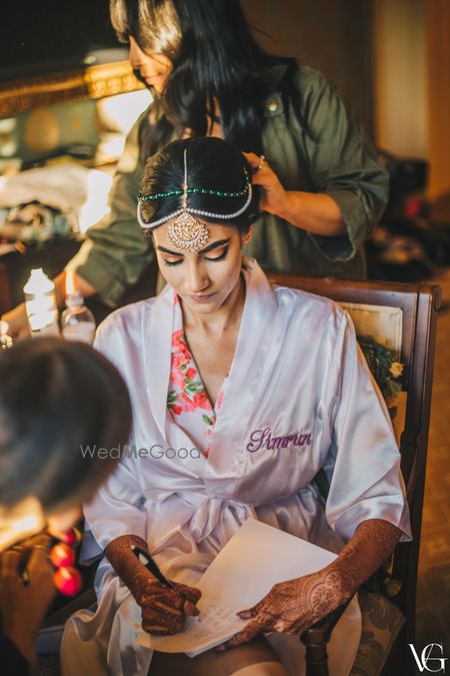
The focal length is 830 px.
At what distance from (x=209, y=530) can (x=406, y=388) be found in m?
0.56

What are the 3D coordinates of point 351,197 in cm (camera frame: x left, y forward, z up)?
(-31, 204, 34)

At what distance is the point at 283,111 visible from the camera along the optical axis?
2043 mm

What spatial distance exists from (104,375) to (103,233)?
1.30m

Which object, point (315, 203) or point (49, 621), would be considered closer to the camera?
point (49, 621)

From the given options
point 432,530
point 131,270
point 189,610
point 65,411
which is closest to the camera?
point 65,411

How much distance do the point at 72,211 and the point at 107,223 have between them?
599 mm

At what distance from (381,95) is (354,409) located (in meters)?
4.31

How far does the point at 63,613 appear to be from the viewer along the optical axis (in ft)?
5.53

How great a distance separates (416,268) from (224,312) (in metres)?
3.20

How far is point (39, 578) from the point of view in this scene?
1184mm

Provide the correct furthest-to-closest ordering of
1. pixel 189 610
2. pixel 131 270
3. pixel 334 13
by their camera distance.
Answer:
pixel 334 13
pixel 131 270
pixel 189 610

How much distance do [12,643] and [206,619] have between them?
1.44 feet

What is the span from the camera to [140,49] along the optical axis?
191 cm

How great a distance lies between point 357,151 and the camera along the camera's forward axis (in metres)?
2.09

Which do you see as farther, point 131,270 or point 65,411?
point 131,270

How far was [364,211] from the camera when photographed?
2061mm

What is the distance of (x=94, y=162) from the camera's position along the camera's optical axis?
296 centimetres

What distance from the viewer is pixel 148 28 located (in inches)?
74.2

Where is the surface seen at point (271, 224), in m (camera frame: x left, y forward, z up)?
(-0.12, 2.10, 0.28)

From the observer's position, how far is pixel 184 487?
171 cm

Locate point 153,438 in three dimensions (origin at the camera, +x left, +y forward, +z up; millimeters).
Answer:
(147, 1714, -205)

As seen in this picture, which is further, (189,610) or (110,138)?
(110,138)
